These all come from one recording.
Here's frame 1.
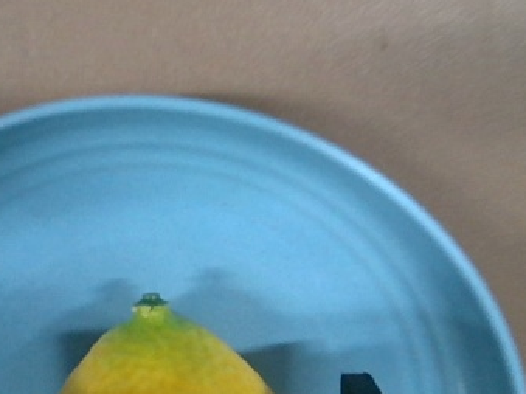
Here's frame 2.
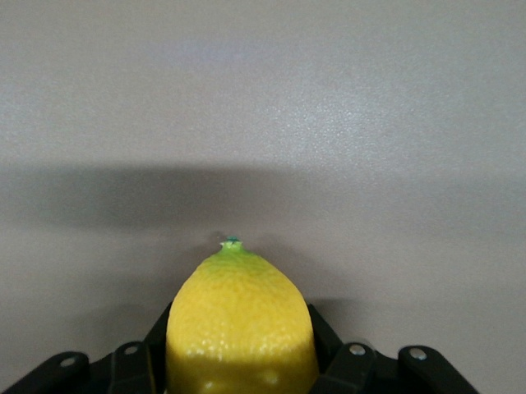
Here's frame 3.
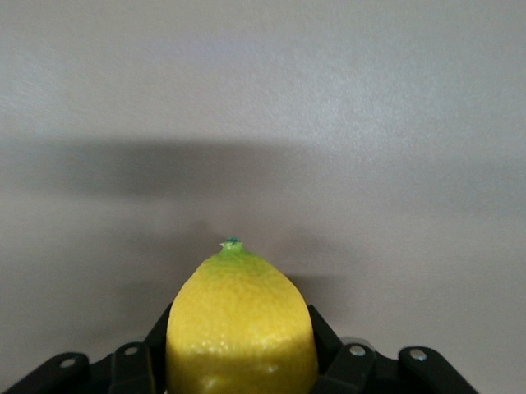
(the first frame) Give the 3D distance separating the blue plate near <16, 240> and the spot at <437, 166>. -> Around 0.116 m
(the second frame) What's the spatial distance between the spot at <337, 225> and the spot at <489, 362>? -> Around 0.108 m
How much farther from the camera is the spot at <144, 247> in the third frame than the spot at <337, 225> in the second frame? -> 0.026 m
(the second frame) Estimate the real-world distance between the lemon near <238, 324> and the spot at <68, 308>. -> Around 0.101 m
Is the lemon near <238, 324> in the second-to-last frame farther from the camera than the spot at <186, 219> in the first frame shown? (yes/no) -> No
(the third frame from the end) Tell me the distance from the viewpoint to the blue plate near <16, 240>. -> Around 0.157 m
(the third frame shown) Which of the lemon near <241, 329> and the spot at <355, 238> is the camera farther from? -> The spot at <355, 238>
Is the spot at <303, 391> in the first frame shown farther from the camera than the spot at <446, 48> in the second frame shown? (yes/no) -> Yes
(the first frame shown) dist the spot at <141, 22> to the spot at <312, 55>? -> Around 0.046 m
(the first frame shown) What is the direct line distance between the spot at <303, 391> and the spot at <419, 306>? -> Around 0.041 m
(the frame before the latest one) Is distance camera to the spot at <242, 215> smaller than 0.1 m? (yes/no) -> No
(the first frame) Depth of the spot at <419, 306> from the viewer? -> Around 0.161 m
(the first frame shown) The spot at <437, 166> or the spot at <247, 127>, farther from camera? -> The spot at <437, 166>
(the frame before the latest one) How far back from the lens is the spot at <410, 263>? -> Around 0.155 m
